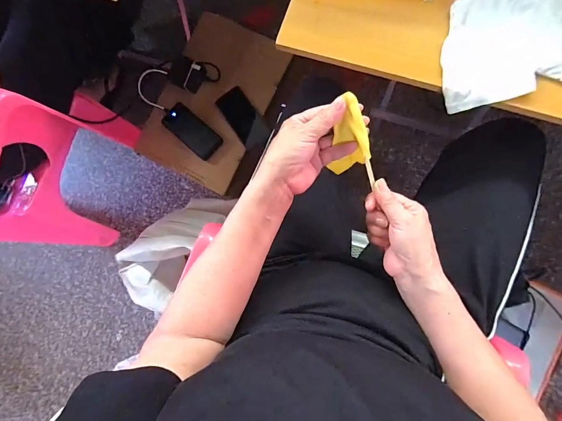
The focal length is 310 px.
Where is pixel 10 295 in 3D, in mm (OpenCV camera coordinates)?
(-905, 286, 1031)

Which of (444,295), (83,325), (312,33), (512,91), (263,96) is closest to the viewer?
(444,295)

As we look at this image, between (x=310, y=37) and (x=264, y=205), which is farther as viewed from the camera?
(x=310, y=37)

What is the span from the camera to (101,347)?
956mm

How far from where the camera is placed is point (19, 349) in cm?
100.3

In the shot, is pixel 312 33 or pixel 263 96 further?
pixel 263 96

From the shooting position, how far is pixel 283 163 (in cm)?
33.5

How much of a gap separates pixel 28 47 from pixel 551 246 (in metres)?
1.314

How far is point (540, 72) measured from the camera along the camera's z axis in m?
0.383

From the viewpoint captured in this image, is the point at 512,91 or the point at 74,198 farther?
the point at 74,198

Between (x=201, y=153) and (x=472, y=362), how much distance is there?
68.1 cm

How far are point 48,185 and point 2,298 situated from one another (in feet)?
2.102

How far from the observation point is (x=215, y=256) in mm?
351

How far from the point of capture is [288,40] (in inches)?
17.33

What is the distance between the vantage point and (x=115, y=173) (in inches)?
40.04

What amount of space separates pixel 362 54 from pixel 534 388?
28.27 inches

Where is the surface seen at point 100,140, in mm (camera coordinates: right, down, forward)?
(-599, -232, 1020)

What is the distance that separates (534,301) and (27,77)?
3.692 ft

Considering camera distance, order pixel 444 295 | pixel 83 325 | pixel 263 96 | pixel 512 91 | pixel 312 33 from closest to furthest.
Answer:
1. pixel 444 295
2. pixel 512 91
3. pixel 312 33
4. pixel 263 96
5. pixel 83 325

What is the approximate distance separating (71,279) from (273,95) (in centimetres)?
86.7

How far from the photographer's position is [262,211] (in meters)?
0.345

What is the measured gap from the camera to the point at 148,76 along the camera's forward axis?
0.806m

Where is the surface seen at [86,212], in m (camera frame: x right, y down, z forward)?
(-0.636, 0.005, 1.006)
